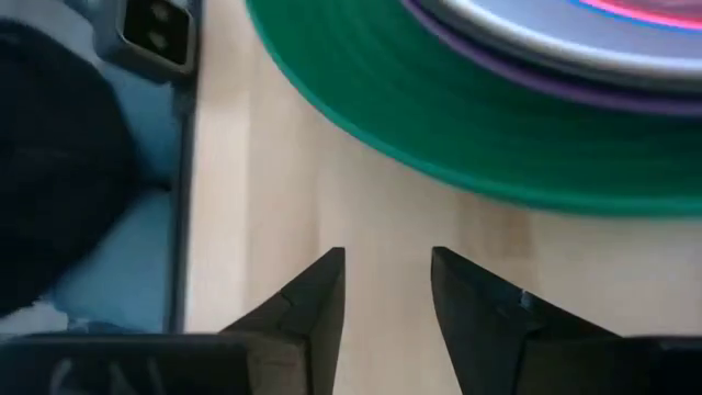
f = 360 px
(1) Camera-to-point (370, 137) range? Give it in centimeters. Reply in plain English.
Solution: About 10.3 cm.
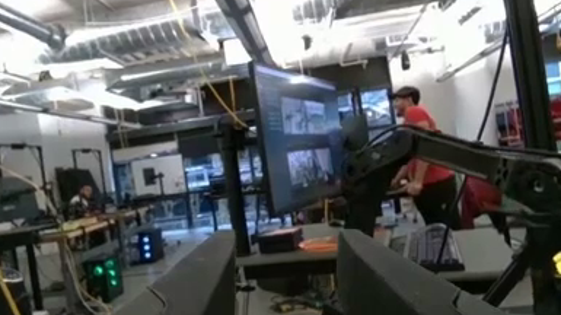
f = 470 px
(2) Camera-to-point (112, 48) range? Give it in centimeters. Reply in plain English.
Solution: About 441.4 cm.
